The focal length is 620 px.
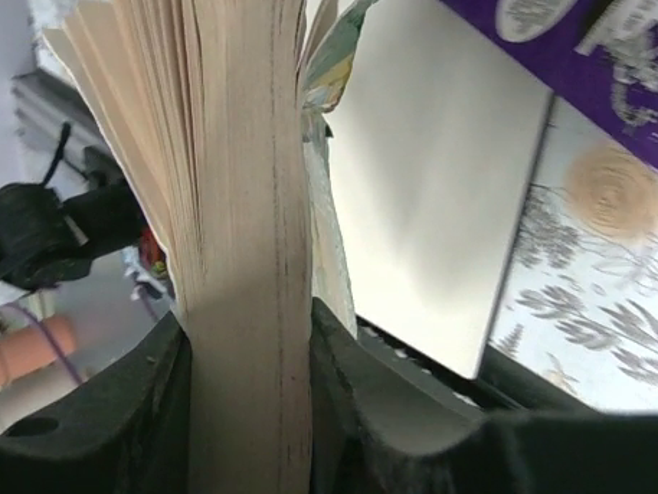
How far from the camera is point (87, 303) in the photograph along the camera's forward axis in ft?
2.65

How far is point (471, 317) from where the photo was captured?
1.156 feet

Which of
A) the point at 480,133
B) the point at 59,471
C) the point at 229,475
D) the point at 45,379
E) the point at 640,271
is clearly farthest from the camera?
the point at 45,379

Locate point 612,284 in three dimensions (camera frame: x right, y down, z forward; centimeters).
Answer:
(12.5, 1.7, 29.4)

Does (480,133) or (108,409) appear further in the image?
(480,133)

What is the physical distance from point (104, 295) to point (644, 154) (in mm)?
650

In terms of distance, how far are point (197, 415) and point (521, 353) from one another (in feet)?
0.86

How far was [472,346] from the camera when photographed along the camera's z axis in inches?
14.09

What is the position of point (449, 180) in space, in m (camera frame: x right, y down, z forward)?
(0.060, -0.034, 0.328)

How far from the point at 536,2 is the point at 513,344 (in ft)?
0.58

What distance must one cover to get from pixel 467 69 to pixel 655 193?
96 mm

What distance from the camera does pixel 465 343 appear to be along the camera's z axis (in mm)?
360

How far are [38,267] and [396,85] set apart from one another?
1.117 feet

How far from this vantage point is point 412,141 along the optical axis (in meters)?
0.33

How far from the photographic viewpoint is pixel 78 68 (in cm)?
11.9

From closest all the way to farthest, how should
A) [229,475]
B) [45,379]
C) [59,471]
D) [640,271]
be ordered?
[59,471]
[229,475]
[640,271]
[45,379]

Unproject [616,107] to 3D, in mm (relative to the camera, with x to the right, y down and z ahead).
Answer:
(105, -52, 241)

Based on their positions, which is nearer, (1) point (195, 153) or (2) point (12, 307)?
(1) point (195, 153)

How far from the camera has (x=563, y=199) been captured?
0.971 feet

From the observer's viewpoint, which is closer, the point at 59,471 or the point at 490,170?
the point at 59,471

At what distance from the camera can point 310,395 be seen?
11.4 cm

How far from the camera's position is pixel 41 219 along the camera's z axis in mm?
497

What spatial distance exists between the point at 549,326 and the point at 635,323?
0.04 metres
